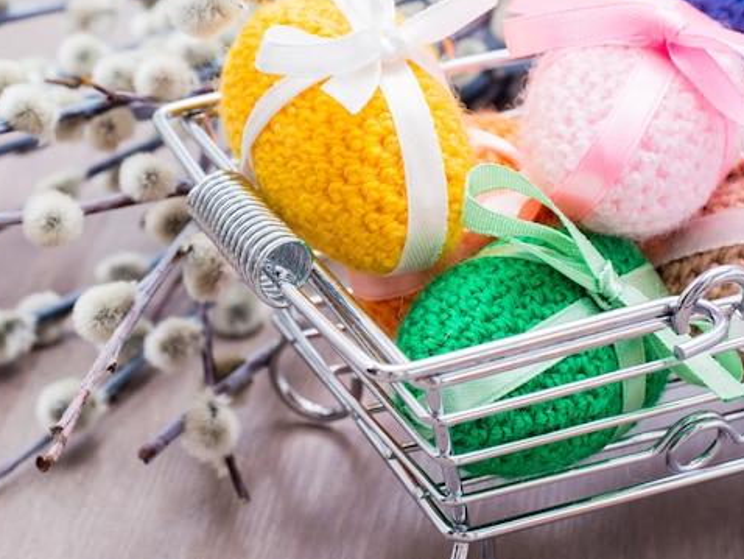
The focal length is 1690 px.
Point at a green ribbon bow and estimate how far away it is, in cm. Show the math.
Location: (590, 279)
Opposite edges: (466, 204), (727, 400)
Apparent size = √((727 − 466)² + (400 − 204)²) = 326 px
Real size ≈ 6.9 cm
Depth = focal length × real size / apparent size = 1690 × 6.9 / 326 = 35.8 cm
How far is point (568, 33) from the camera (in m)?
0.373
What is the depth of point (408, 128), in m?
0.353
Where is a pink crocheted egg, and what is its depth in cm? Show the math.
Location: (646, 164)
Opposite edges: (525, 101), (721, 176)
Apparent size = √((721 − 525)² + (176 − 101)²) = 210 px
Real size ≈ 4.5 cm
Depth = focal length × real size / apparent size = 1690 × 4.5 / 210 = 36.2 cm
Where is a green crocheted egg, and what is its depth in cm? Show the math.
Location: (512, 313)
Opposite edges: (463, 263), (587, 457)
Apparent size = √((587 − 463)² + (457 − 263)²) = 230 px
Real size ≈ 4.8 cm
Depth = focal length × real size / apparent size = 1690 × 4.8 / 230 = 35.3 cm
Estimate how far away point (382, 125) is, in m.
0.352
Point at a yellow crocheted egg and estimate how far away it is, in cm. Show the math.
Location: (335, 148)
Opposite edges: (245, 27), (444, 251)
Apparent size = √((444 − 245)² + (251 − 27)²) = 300 px
Real size ≈ 6.3 cm
Depth = focal length × real size / apparent size = 1690 × 6.3 / 300 = 35.5 cm
